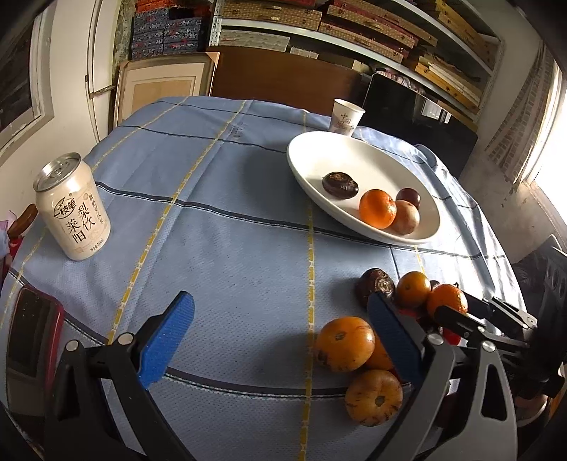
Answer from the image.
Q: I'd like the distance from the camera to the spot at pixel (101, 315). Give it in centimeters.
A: Maybe 12.8 cm.
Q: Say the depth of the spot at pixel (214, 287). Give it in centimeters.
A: Maybe 17.5 cm.
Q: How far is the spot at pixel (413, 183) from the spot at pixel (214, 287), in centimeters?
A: ~37.0 cm
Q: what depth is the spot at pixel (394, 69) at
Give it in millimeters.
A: Around 942 mm.
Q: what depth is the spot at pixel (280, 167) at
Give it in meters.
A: 0.312 m, roughly.
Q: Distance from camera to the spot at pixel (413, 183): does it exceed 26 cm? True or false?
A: true
